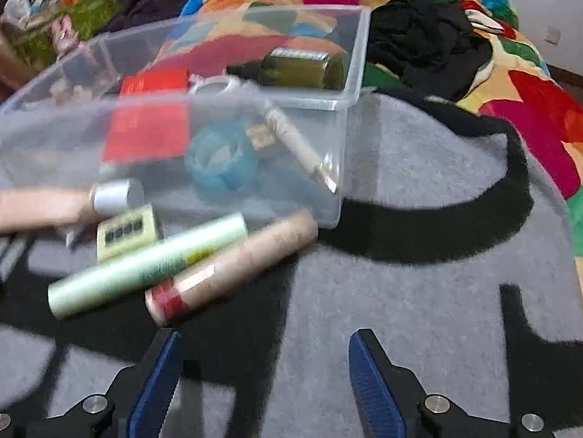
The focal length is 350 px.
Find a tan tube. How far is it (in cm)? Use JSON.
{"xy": [236, 265], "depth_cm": 14.9}
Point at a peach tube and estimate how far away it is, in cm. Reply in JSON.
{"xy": [46, 211], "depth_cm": 18.8}
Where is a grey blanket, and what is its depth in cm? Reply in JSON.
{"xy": [409, 244], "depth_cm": 15.7}
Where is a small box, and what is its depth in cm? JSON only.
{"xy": [129, 229], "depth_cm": 16.6}
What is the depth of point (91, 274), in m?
0.152
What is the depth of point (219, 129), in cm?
13.7
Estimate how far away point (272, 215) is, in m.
0.175
